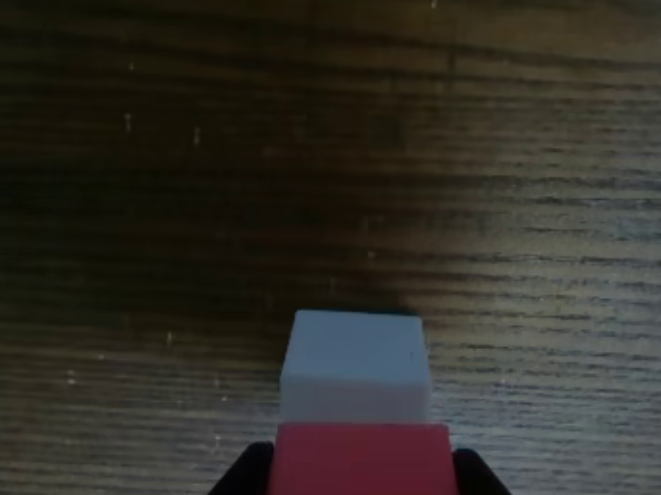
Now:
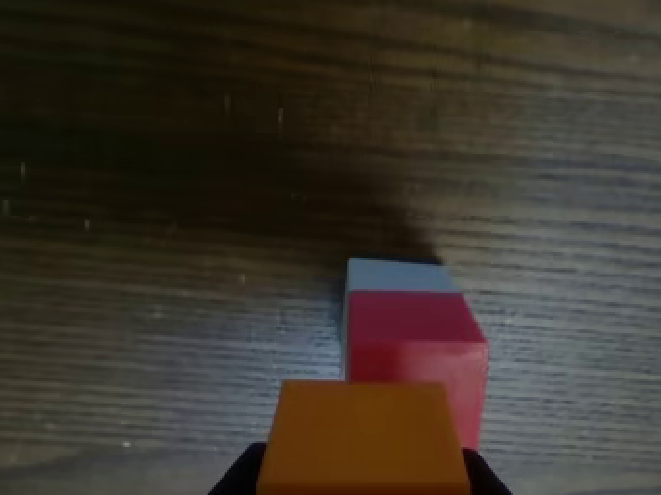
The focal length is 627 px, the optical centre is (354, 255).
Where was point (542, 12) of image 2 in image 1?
out of view
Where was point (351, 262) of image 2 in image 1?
[299, 316]
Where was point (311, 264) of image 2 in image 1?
[252, 319]
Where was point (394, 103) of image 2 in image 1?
[342, 114]
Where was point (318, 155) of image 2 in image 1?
[250, 184]
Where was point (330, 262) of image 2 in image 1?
[275, 316]
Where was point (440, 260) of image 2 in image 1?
[413, 311]
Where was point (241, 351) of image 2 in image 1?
[176, 421]
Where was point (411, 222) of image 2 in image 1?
[374, 264]
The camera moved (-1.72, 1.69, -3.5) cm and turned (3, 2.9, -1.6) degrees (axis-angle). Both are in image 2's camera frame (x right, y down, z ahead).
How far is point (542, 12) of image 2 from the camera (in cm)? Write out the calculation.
In image 1: out of view, so can't triangulate
Estimated depth ≈ 14.8 cm
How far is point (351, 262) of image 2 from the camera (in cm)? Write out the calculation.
In image 1: (299, 316)
Lens distortion: small
Without the rotation = (299, 316) rotated by (-3, -2.9, 1.6) degrees = (264, 348)
Parallax in x = 264 - 351 = -87 px
Pixels from centre = 264 - 354 = -90 px
Depth = (focal length * move right - pixels from centre * move ahead) / parallax = (627 * (-1.72) - (-90) * (-3.5)) / (-87) = (-1078.44 - 315) / (-87) = -1393.44 / (-87) = 16.0 cm
